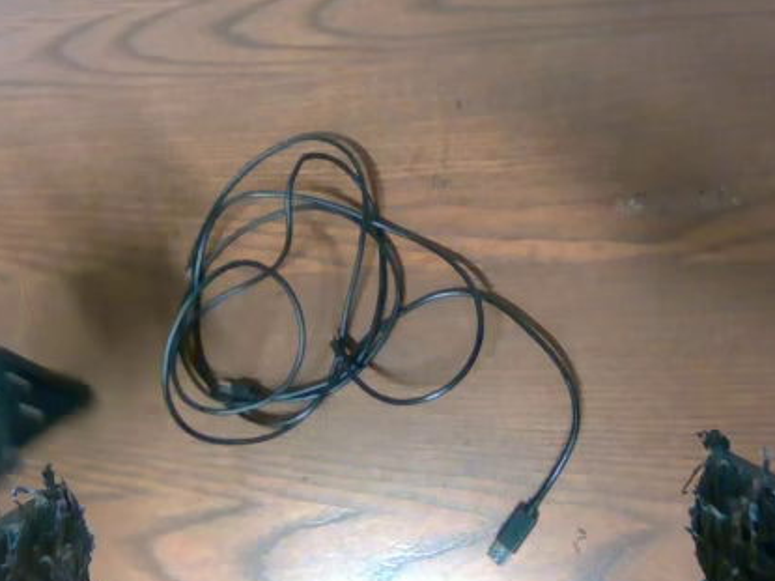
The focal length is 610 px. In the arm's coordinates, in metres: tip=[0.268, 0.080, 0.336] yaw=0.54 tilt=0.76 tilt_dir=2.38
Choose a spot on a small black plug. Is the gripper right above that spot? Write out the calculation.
Small black plug: pixel (520, 524)
Where the gripper would land: (494, 498)
Offset right in the image ~ 0.016 m
Offset up in the image ~ -0.016 m
Image right, in the arm's axes = (cos(yaw), sin(yaw)) = (cos(0.54), sin(0.54)) = (0.858, 0.514)
Image up, in the arm's axes = (-sin(yaw), cos(yaw)) = (-0.514, 0.858)
Move = offset right * image right + offset up * image up = 0.016 * (0.858, 0.514) + (-0.016) * (-0.514, 0.858) = (0.022, -0.006) m
Target = tip + move = (0.268, 0.080) + (0.022, -0.006) = (0.290, 0.074) m
Length of the move = sqrt(0.022**2 + (-0.006)**2) = 0.023 m
Lined up (within 0.02 m)? 0.023 >= 0.02, so no
